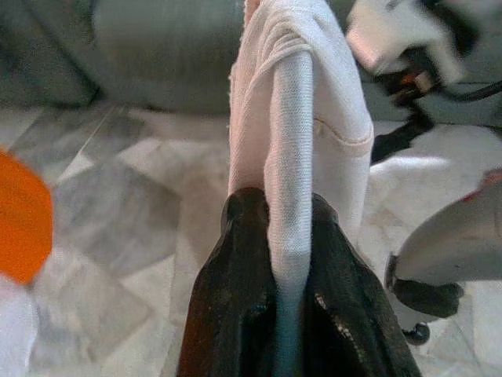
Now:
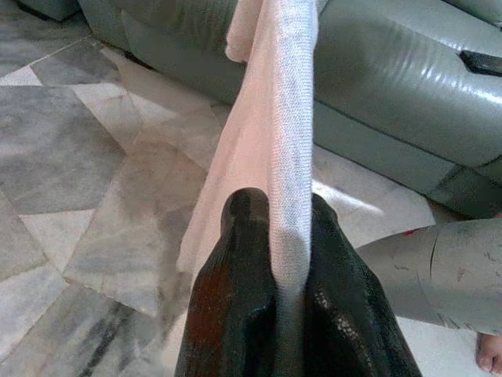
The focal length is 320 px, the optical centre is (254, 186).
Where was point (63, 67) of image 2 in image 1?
[104, 141]
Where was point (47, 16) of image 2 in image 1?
[78, 104]
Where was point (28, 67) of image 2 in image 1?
[79, 154]
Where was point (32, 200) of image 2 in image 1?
[123, 265]
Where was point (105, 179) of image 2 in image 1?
[172, 226]
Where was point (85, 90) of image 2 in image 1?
[128, 154]
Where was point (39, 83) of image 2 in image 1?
[92, 164]
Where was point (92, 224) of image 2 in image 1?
[177, 269]
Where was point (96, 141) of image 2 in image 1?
[154, 195]
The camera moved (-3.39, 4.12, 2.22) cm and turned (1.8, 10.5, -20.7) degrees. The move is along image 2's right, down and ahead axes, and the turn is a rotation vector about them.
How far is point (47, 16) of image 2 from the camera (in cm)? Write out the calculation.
Match in image 1: (78, 104)
Lens distortion: small
Corrected for the turn = (78, 104) rotated by (-1.8, -10.5, 20.7) degrees = (42, 31)
Parallax in y = 31 − 16 = 15 px
Pixels from centre = 31 − 186 = -155 px
Depth = (focal length × move down − pixels from centre × move ahead) ÷ parallax = (320 × 4.12 − (-155) × 2.22) ÷ 15 = (1318.4 − (-344.1)) ÷ 15 = 1662.5 ÷ 15 = 110.8 cm
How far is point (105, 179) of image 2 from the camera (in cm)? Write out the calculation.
Match in image 1: (172, 226)
Lens distortion: small
Corrected for the turn = (172, 226) rotated by (-1.8, -10.5, 20.7) degrees = (95, 194)
Parallax in y = 194 − 179 = 15 px
Pixels from centre = 194 − 186 = 8 px
Depth = (focal length × move down − pixels from centre × move ahead) ÷ parallax = (320 × 4.12 − 8 × 2.22) ÷ 15 = (1318.4 − 17.76) ÷ 15 = 1300.64 ÷ 15 = 86.7 cm
